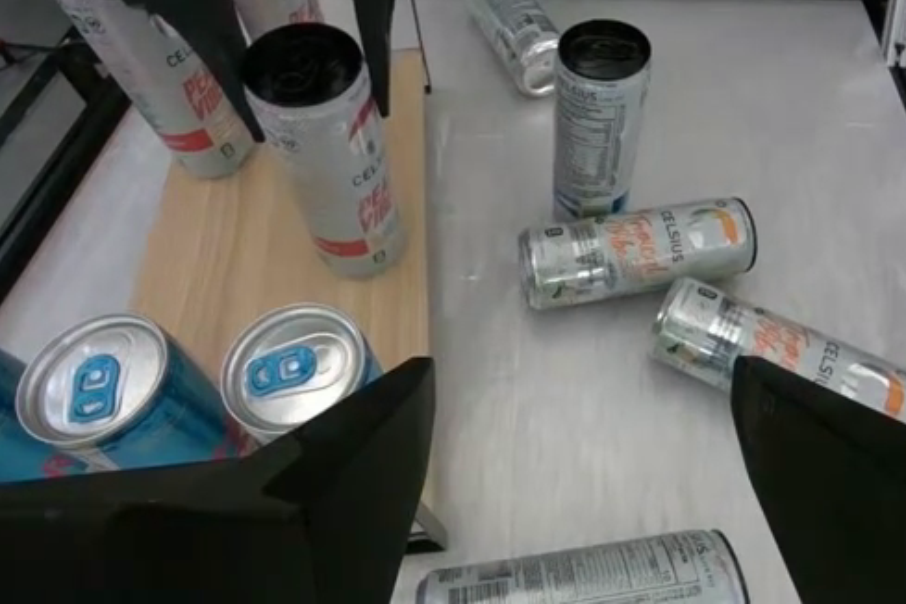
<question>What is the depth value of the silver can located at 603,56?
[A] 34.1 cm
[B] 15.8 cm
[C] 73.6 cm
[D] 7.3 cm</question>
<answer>A</answer>
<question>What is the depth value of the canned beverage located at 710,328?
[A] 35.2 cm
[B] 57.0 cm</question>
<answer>A</answer>
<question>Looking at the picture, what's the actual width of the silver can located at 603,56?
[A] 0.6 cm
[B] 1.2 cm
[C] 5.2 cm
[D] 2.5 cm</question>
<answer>C</answer>
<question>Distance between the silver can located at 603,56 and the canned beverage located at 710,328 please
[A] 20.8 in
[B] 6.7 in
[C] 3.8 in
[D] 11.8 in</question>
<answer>B</answer>
